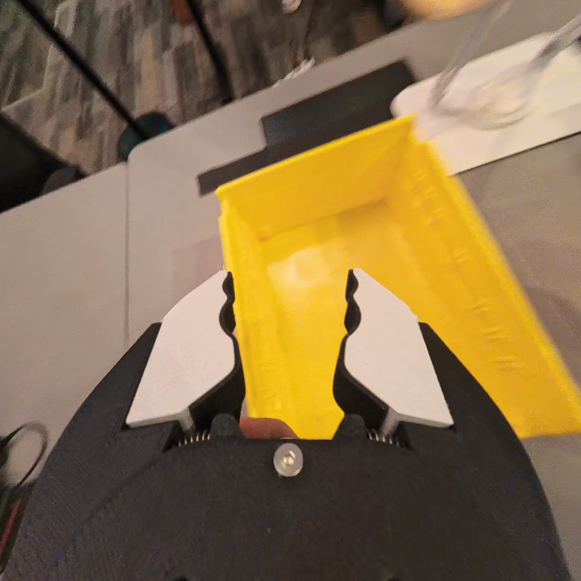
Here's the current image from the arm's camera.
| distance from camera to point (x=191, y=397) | 0.064 metres |
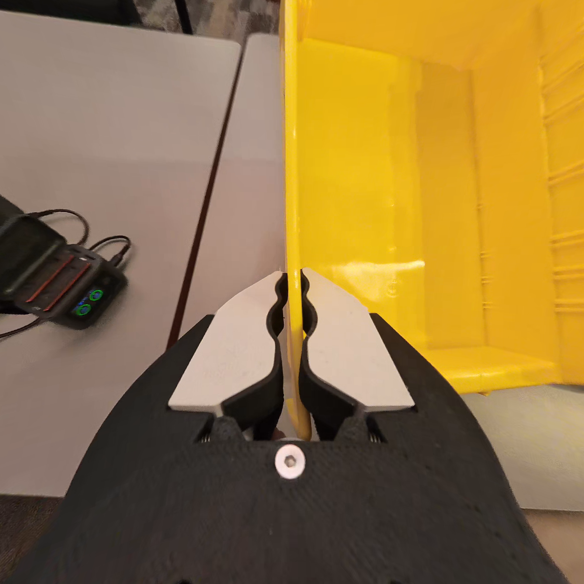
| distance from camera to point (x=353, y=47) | 0.194 metres |
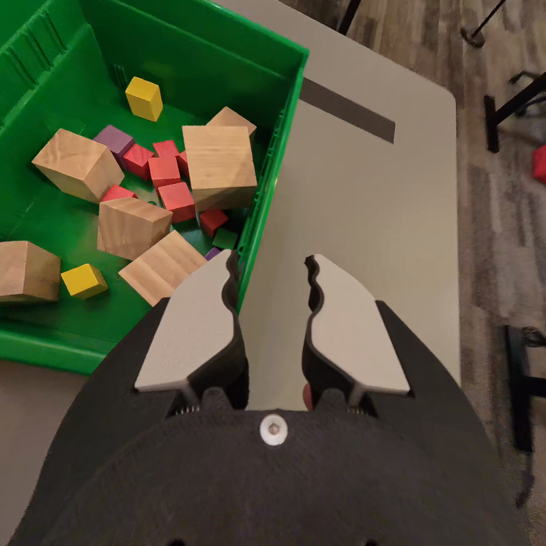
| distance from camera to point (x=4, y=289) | 0.154 metres |
